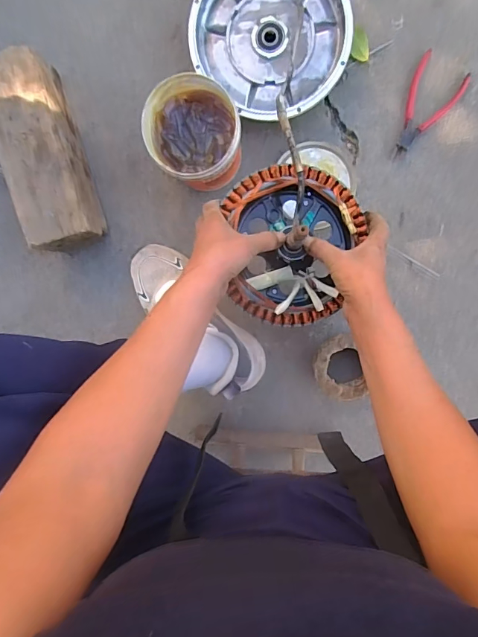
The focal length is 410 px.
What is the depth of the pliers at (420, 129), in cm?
59.7
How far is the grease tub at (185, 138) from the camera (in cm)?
58.4
